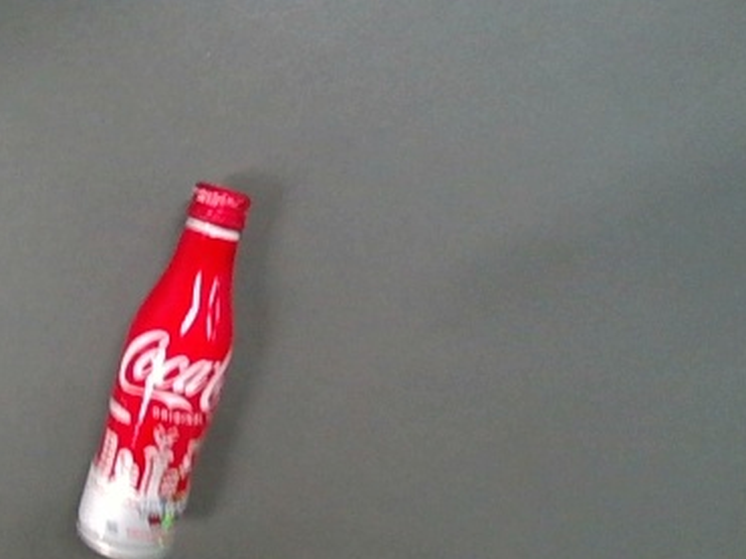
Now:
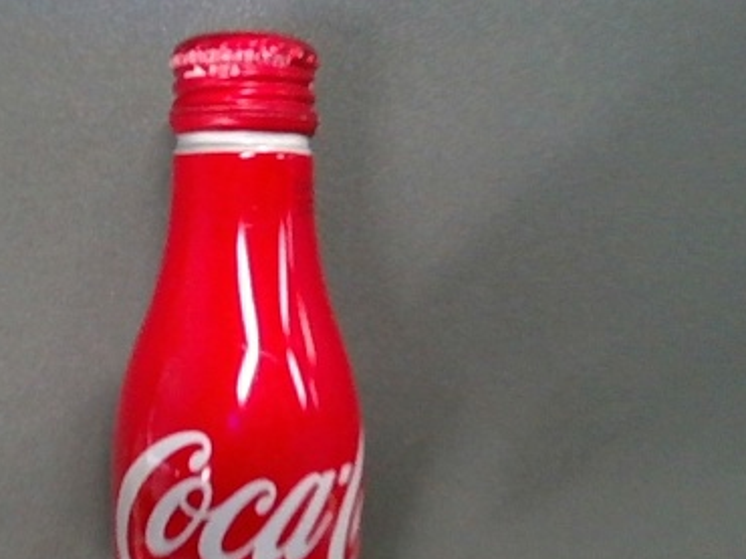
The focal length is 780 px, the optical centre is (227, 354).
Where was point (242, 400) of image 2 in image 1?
[185, 327]
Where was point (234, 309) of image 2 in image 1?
[191, 292]
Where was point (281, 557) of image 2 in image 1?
[183, 390]
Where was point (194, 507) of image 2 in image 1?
[156, 361]
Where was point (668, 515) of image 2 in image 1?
[366, 437]
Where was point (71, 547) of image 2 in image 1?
[90, 375]
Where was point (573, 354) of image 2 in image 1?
[340, 351]
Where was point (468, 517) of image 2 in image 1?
[274, 412]
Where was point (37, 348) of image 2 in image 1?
[101, 281]
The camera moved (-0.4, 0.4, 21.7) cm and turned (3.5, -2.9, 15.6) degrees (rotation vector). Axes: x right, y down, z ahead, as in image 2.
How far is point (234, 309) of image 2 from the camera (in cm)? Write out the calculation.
In image 1: (191, 292)
Lens distortion: small
Without the rotation = (191, 292) rotated by (-3.5, 2.9, -15.6) degrees = (221, 346)
Shift in y = 346 − 309 = 37 px
Pixels from centre = 346 − 354 = -8 px
Depth = (focal length × move down − pixels from centre × move ahead) ÷ shift = (780 × 0.4 − (-8) × 21.7) ÷ 37 = (312 − (-173.6)) ÷ 37 = 485.6 ÷ 37 = 13.1 cm
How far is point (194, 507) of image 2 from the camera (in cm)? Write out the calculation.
In image 1: (156, 361)
Lens distortion: small
Without the rotation = (156, 361) rotated by (-3.5, 2.9, -15.6) degrees = (206, 422)
Shift in y = 422 − 507 = -85 px
Pixels from centre = 422 − 354 = 68 px
Depth = (focal length × move down − pixels from centre × move ahead) ÷ shift = (780 × 0.4 − 68 × 21.7) ÷ (-85) = (312 − 1475.6) ÷ (-85) = -1163.6 ÷ (-85) = 13.7 cm
